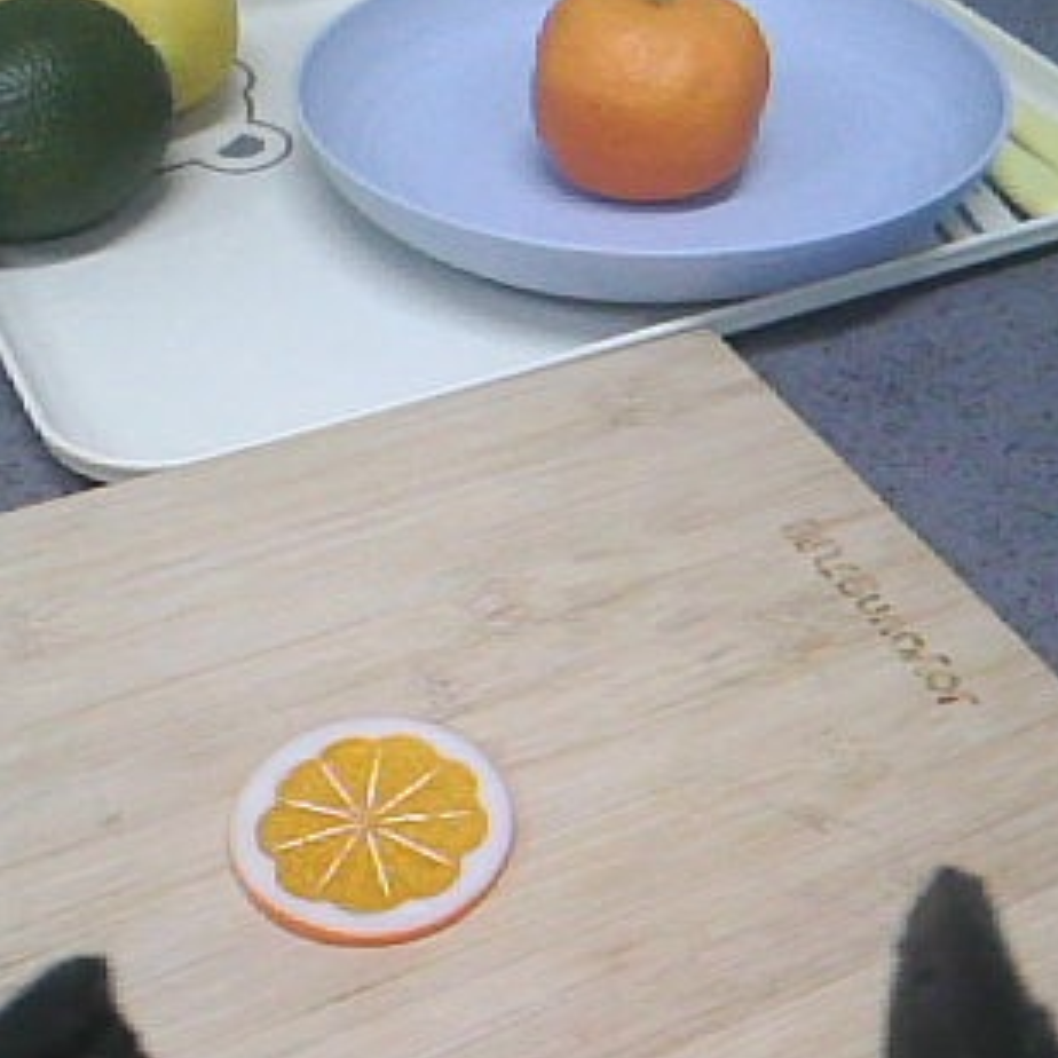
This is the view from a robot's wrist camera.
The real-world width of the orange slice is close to 57 mm.
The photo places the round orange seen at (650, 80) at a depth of 489 mm.
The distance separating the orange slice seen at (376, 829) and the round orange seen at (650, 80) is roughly 262 mm.
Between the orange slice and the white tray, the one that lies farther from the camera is the white tray.
